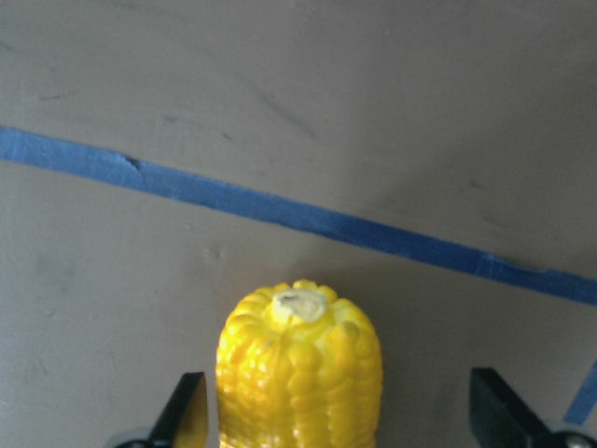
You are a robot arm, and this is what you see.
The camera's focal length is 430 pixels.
**From where the camera sits, does the spot at 220,386 lie nearer than the spot at 218,226?**
yep

**Looking at this photo, what's the depth of the spot at 474,380?**
Somewhere near 14.1 centimeters.

**Quick one: depth of the spot at 161,422?**
11.4 centimeters or so.

**Estimate how far the spot at 513,50 lies from the spot at 218,226 in the physical scene.**
10.8 centimeters or so.

